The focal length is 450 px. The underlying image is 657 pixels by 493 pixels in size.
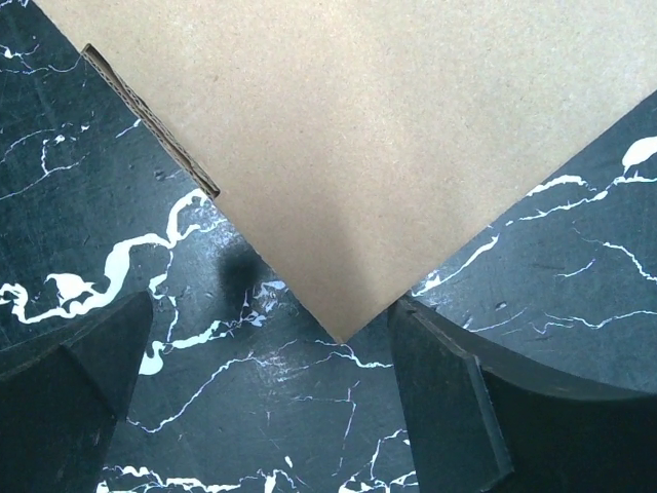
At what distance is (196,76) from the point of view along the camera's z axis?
0.128 metres

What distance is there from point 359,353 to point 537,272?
3.32 inches

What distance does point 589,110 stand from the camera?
129 millimetres

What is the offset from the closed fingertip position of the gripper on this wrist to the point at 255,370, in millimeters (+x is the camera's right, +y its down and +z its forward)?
(-14, 39, 58)

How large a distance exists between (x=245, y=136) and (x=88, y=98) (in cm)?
11.0

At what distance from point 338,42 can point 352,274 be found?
2.62 inches

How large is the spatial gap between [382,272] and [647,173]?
0.133 metres

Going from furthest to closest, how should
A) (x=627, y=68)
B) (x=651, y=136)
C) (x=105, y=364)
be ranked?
(x=651, y=136), (x=627, y=68), (x=105, y=364)

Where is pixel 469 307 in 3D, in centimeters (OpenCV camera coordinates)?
(6.1, 2.7, 20.1)

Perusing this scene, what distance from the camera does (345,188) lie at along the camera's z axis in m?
0.131

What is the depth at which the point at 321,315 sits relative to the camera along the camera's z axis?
138 mm

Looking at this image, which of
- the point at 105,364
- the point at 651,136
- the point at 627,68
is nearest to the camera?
the point at 105,364

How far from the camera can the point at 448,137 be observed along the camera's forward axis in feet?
0.422

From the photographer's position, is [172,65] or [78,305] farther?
[78,305]

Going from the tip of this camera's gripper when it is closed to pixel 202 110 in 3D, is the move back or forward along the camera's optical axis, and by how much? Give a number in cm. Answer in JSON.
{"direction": "back", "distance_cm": 1.8}

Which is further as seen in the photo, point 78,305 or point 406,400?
point 78,305

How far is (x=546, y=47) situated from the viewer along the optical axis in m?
0.126

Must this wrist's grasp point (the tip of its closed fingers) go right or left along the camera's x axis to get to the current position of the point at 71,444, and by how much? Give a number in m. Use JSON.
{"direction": "left", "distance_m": 0.034}

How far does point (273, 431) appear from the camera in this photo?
210 millimetres

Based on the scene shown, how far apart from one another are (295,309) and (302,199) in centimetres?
8.3

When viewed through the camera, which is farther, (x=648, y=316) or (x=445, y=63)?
(x=648, y=316)

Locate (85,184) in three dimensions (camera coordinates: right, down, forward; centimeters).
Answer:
(-11.3, -2.9, 19.7)

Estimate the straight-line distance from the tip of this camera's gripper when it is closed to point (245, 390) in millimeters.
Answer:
80

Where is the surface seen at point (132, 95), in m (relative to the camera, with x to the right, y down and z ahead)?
(-0.059, -0.046, 0.130)

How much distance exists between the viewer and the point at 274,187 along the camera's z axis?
13.2 cm

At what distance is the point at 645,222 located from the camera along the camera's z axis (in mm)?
195

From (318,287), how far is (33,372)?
79 millimetres
